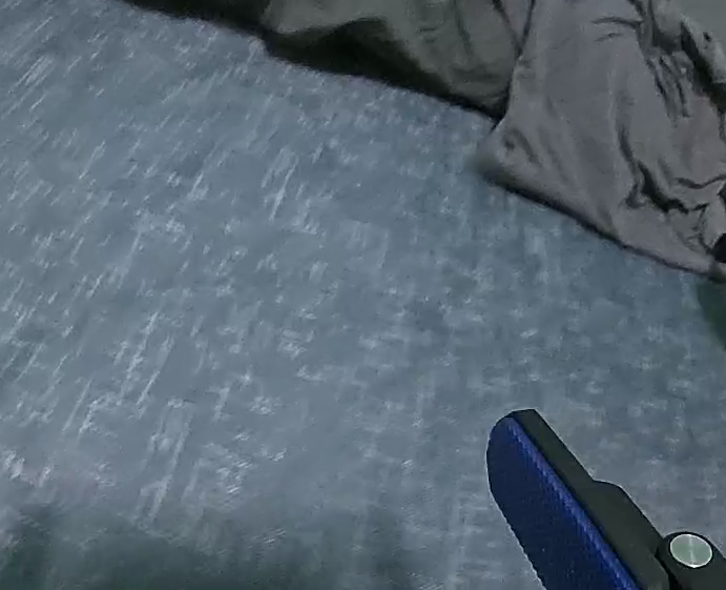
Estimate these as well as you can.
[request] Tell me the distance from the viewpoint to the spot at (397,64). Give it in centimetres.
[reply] 35.8
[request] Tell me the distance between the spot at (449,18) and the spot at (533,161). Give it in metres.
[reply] 0.092
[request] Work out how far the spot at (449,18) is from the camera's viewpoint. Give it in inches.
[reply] 13.4
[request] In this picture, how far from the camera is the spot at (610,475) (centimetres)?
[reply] 26.3
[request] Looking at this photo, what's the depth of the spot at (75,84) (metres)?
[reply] 0.286
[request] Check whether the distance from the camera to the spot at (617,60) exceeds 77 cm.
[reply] No
